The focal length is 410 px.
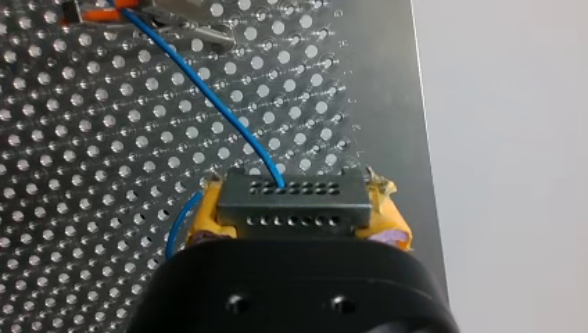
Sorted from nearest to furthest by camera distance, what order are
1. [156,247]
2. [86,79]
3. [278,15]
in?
[278,15] → [86,79] → [156,247]

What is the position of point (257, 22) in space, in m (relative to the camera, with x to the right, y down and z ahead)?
(-0.025, -0.106, 0.296)

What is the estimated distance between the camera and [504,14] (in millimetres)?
295

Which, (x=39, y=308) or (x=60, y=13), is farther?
(x=39, y=308)

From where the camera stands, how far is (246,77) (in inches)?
12.07

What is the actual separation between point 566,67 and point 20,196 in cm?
43.3

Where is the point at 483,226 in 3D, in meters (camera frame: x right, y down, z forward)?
(0.152, 0.044, 0.333)

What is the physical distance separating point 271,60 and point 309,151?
0.073m

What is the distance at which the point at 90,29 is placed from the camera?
1.000ft

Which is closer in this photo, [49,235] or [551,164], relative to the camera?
[551,164]

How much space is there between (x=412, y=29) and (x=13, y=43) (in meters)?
0.293

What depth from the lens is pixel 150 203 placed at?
1.108 ft

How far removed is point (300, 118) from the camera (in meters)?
0.311

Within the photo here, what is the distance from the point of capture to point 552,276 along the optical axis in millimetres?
341

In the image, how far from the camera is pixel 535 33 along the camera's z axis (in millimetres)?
296

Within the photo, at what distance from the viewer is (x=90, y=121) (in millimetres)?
321

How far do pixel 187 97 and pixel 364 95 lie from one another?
0.131m
